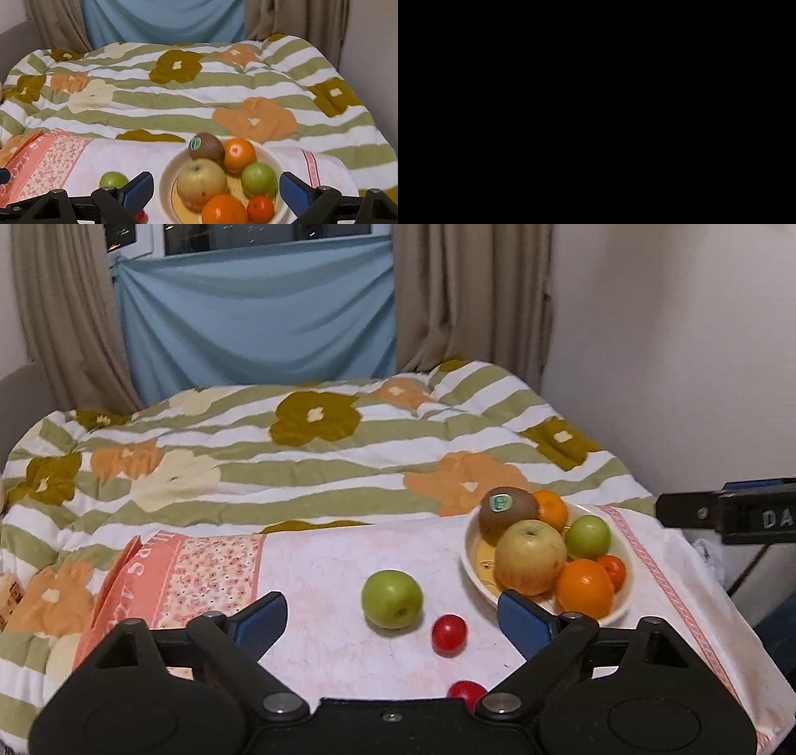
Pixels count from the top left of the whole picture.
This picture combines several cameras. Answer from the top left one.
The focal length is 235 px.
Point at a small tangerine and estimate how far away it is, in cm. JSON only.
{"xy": [261, 210], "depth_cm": 29.2}
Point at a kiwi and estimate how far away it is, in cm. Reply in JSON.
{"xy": [205, 146], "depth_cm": 35.5}
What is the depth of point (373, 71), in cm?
95.7
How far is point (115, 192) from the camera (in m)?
0.10
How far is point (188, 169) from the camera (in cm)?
32.2
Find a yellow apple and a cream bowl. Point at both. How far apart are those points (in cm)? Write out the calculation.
Yellow apple: at (201, 180), depth: about 30.4 cm
Cream bowl: at (166, 178), depth: about 35.6 cm
Gap across the image: about 6.0 cm
Depth gap = 35.6 - 30.4 = 5.2 cm
Straight-line distance = sqrt(gap across the image^2 + depth gap^2) = sqrt(6.0^2 + 5.2^2) = 7.9 cm
